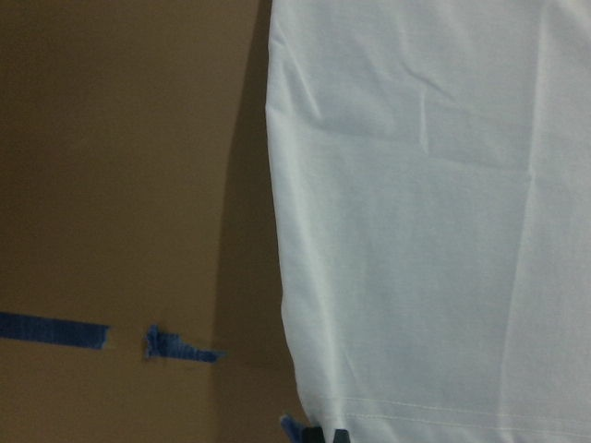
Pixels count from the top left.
| point column 38, row 74 depth (from camera) | 180 millimetres |
| point column 455, row 56 depth (from camera) | 215 millimetres |
| point column 66, row 301 depth value | 177 millimetres |
